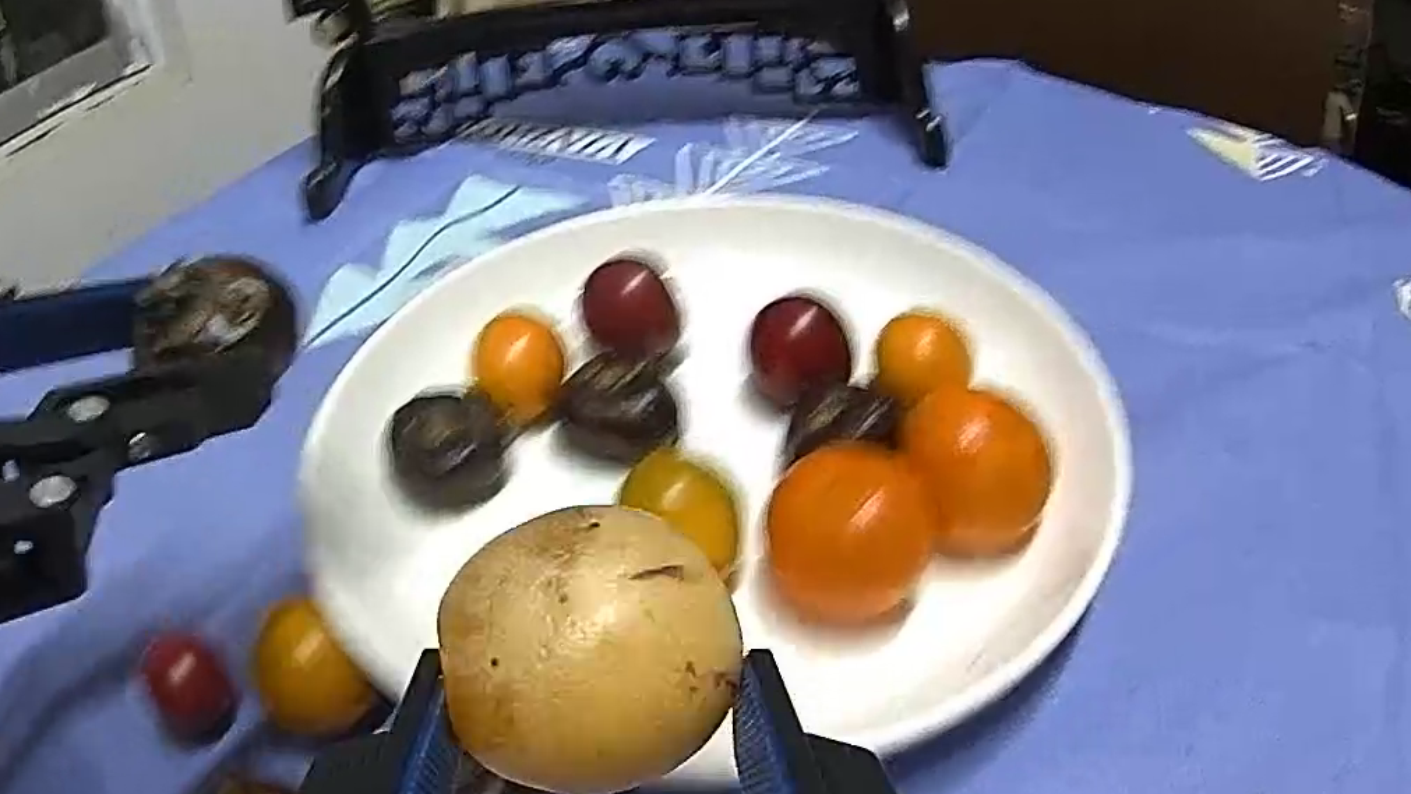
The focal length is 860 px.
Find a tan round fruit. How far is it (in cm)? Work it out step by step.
Location: (586, 649)
Edges: (444, 675), (738, 626)
Apparent size = sqrt((738 - 444)^2 + (675 - 626)^2) = 298 px
Actual size: about 3.9 cm
Depth = focal length * actual size / apparent size = 860 * 3.9 / 298 = 11.3 cm
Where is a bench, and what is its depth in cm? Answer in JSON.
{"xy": [1291, 624], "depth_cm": 19.2}
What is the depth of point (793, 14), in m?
0.469
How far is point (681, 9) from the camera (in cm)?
47.2
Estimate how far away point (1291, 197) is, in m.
0.375
